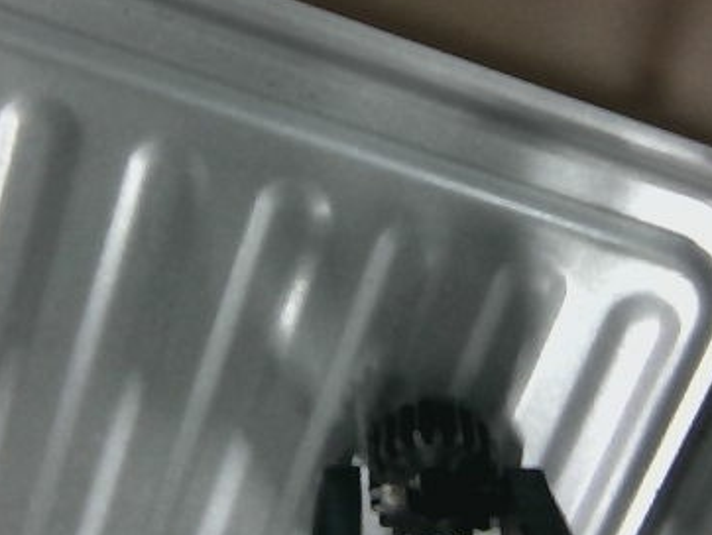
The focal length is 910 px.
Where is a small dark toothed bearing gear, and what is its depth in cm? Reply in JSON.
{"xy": [429, 451], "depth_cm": 14.3}
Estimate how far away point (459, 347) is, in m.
0.149
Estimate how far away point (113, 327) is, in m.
0.146
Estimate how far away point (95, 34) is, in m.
0.134
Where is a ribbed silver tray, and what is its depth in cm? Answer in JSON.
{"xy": [103, 221], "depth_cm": 14.2}
